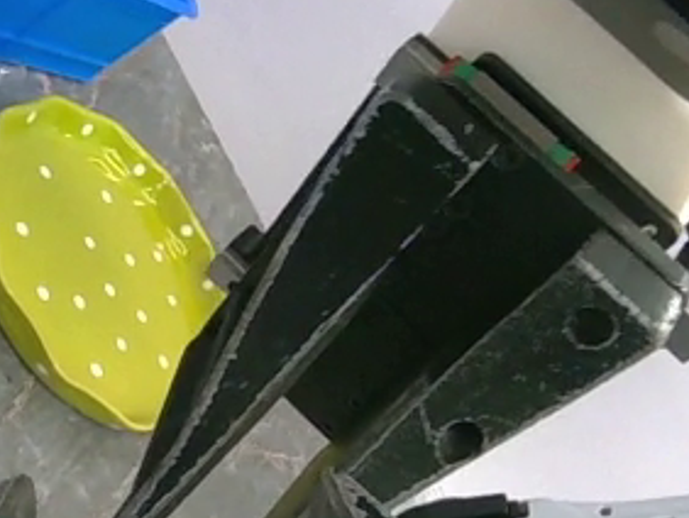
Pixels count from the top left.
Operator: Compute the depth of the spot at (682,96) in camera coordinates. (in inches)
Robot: 6.9 in
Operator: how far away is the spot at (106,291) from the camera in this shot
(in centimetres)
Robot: 50.6 cm
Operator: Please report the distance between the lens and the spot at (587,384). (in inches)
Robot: 7.1 in
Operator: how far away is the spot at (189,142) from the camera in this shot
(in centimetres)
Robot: 68.5 cm
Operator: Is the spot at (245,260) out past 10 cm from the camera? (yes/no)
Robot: Yes
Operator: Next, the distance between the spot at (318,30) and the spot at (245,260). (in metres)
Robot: 0.526 m
